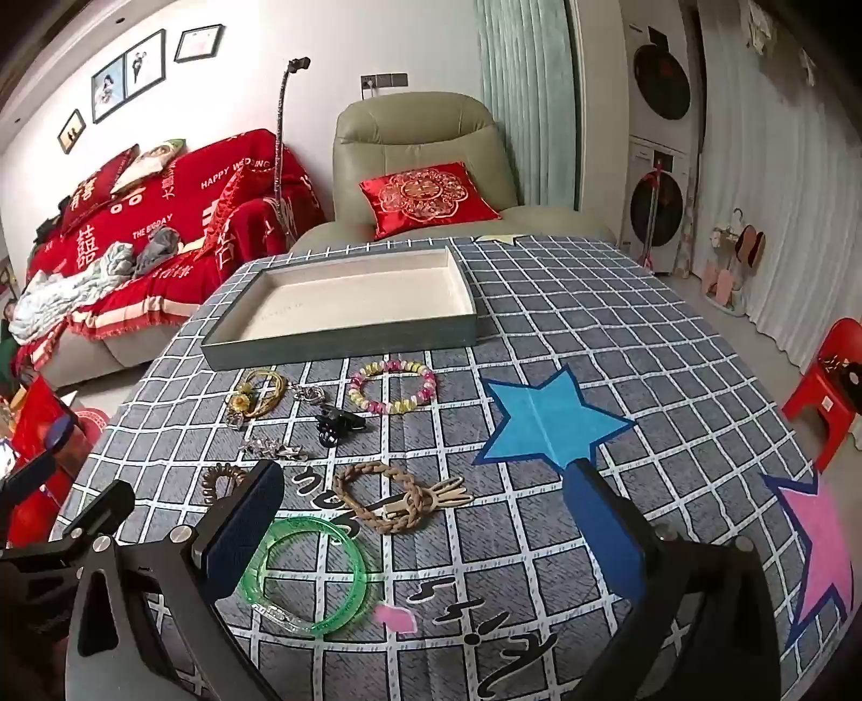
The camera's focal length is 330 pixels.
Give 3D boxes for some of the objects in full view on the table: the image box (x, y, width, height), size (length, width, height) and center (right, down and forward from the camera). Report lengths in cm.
black hair claw clip: [316, 404, 50, 45], [4.2, 2.9, 1.6], [-7.3, 5.6, 23.4] cm

